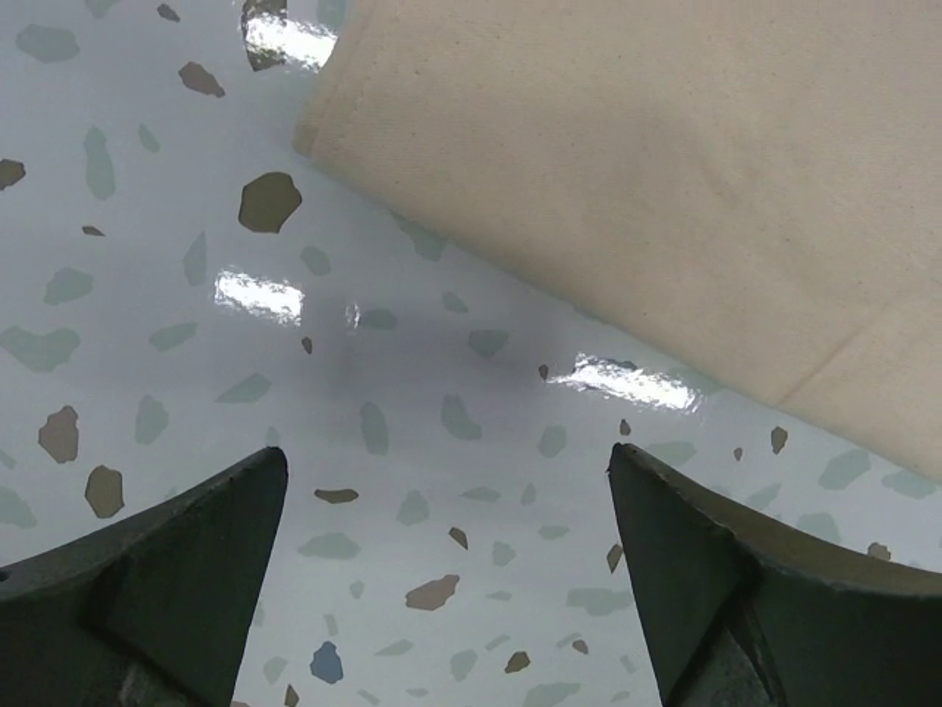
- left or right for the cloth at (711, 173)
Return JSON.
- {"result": "right"}
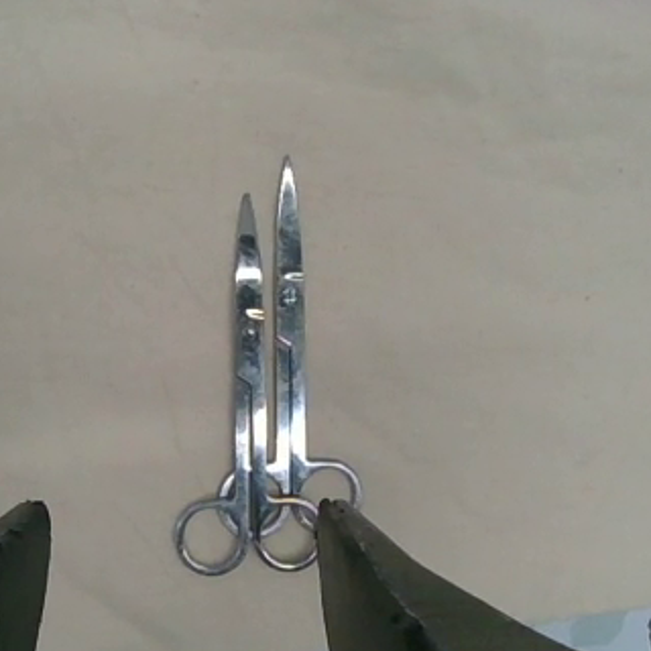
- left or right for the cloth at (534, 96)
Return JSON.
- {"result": "right"}
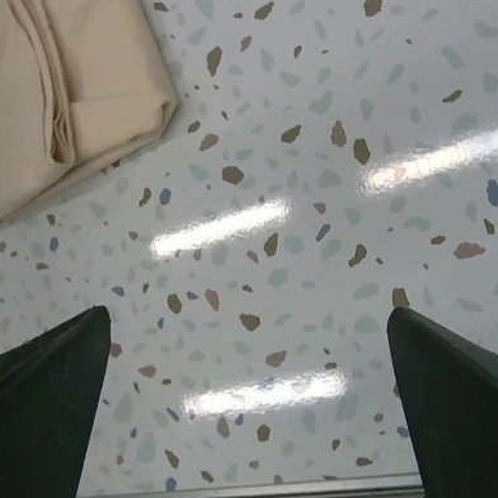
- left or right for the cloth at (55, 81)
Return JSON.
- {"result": "left"}
